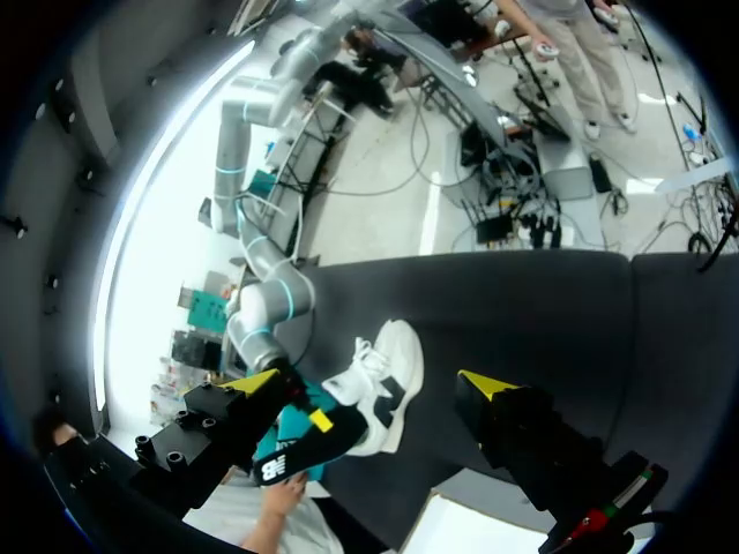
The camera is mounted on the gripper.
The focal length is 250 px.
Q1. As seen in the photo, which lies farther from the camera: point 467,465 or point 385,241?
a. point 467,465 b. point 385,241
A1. b

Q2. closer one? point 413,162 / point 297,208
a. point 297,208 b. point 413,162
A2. b

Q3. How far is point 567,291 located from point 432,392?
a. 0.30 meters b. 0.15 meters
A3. a

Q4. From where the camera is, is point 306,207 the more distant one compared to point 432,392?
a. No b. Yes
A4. b

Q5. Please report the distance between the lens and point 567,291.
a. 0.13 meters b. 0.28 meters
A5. b

